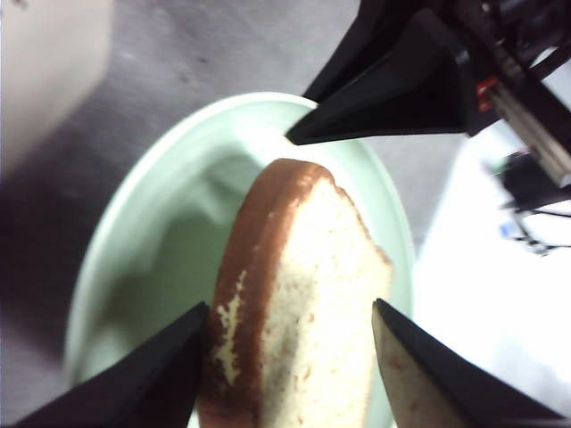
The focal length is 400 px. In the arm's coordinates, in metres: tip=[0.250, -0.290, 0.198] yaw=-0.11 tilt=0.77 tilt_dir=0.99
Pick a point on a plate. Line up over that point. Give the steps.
Plate: at (153, 256)
Where the gripper would land: (295, 311)
Gap right in the image ≈ -0.038 m
Gap up in the image ≈ 0.026 m
Image right, in the arm's axes = (cos(yaw), sin(yaw)) = (cos(-0.11), sin(-0.11)) = (0.994, -0.110)
Image up, in the arm's axes = (-sin(yaw), cos(yaw)) = (0.110, 0.994)
Move = gap right × image right + gap up × image up = -0.038 × (0.994, -0.110) + 0.026 × (0.110, 0.994) = (-0.035, 0.030) m
New position = tip + move = (0.250, -0.290) + (-0.035, 0.030) = (0.215, -0.260) m
Length of the move = √((-0.035)² + 0.030²) = 0.046 m
Lined up before moving (within 0.02 m)? 0.046 ≥ 0.02, so no
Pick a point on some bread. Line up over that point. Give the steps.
Bread: at (304, 271)
Where the gripper would land: (295, 311)
Gap right in the image ≈ -0.001 m
Gap up in the image ≈ 0.010 m
Image right, in the arm's axes = (cos(yaw), sin(yaw)) = (cos(-0.11), sin(-0.11)) = (0.994, -0.110)
Image up, in the arm's axes = (-sin(yaw), cos(yaw)) = (0.110, 0.994)
Move = gap right × image right + gap up × image up = -0.001 × (0.994, -0.110) + 0.010 × (0.110, 0.994) = (0.000, 0.010) m
New position = tip + move = (0.250, -0.290) + (0.000, 0.010) = (0.250, -0.280) m
Length of the move = √(0.000² + 0.010²) = 0.010 m
Lined up before moving (within 0.02 m)? 0.010 < 0.02, so yes
